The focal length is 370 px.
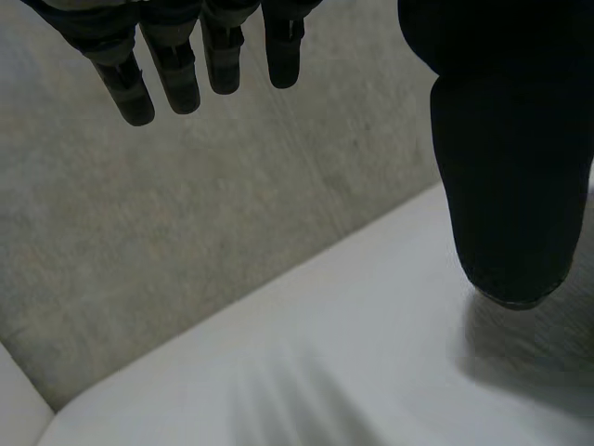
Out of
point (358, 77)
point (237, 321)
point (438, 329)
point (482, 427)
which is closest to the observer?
point (482, 427)

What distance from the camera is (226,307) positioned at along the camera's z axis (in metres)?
0.645

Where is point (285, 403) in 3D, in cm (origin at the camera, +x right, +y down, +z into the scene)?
(-1.1, 15.3, 31.3)

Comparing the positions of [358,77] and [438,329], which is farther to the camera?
[358,77]

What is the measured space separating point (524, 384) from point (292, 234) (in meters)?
0.480

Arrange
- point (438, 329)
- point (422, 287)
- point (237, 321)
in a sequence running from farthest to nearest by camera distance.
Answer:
1. point (237, 321)
2. point (422, 287)
3. point (438, 329)

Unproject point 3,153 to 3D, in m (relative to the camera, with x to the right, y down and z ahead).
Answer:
(-0.439, -0.108, 0.538)

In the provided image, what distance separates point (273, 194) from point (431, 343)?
0.417 meters

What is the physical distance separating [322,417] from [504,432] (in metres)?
0.127

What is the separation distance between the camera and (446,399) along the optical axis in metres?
0.241

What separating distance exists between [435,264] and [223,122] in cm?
41.4

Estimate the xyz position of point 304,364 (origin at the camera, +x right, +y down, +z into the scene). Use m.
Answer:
(0.007, 0.136, 0.356)

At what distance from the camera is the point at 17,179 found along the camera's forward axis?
0.545 m

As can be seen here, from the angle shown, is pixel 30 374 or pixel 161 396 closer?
pixel 161 396

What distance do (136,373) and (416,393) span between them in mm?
452

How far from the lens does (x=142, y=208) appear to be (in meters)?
0.595

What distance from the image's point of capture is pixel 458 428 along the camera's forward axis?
217 mm

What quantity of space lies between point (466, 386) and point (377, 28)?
65.8 centimetres

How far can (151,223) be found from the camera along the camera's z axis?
0.601 metres

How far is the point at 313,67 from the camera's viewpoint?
0.658 metres

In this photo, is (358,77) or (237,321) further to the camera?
(358,77)

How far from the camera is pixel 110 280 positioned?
1.938ft

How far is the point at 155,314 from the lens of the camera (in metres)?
0.614
